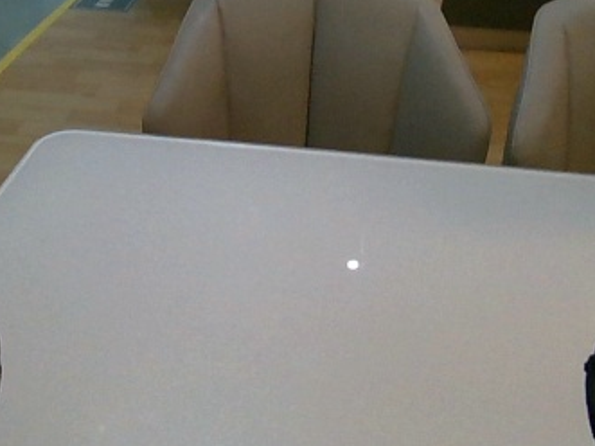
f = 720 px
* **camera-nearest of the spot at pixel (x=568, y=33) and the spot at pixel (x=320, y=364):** The spot at pixel (x=320, y=364).
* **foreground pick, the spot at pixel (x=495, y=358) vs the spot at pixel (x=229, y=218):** The spot at pixel (x=495, y=358).
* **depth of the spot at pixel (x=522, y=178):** 87.9 cm.
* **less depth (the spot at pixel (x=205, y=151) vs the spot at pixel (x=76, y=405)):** The spot at pixel (x=76, y=405).
